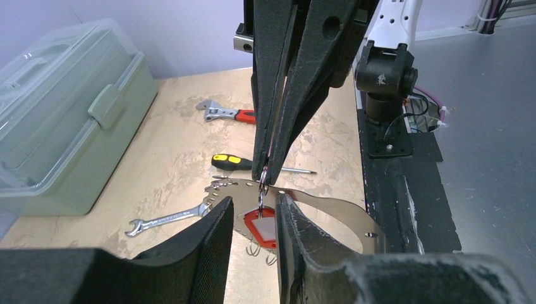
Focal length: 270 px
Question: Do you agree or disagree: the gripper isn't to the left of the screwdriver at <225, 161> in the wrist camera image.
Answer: Agree.

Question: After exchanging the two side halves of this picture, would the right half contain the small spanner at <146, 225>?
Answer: Yes.

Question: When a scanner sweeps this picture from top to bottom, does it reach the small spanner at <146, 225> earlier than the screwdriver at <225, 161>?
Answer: No.

